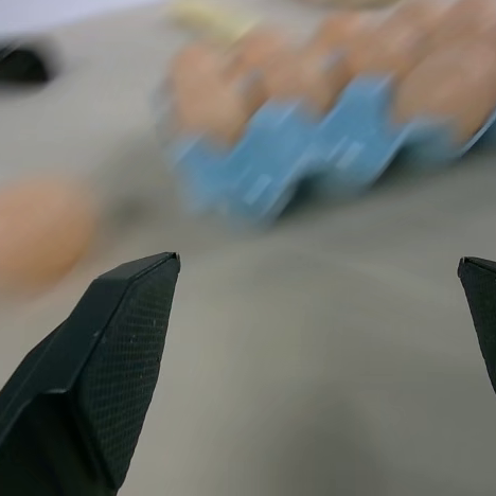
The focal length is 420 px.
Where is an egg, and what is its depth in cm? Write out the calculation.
Location: (455, 87)
Opposite edges: (420, 63), (484, 122)
Apparent size = √((484 - 420)² + (122 - 63)²) = 87 px
Actual size ≈ 4.3 cm
Depth = focal length · actual size / apparent size = 420 · 4.3 / 87 = 20.8 cm
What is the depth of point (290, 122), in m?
0.19
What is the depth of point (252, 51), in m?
0.25
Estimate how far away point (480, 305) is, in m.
0.09
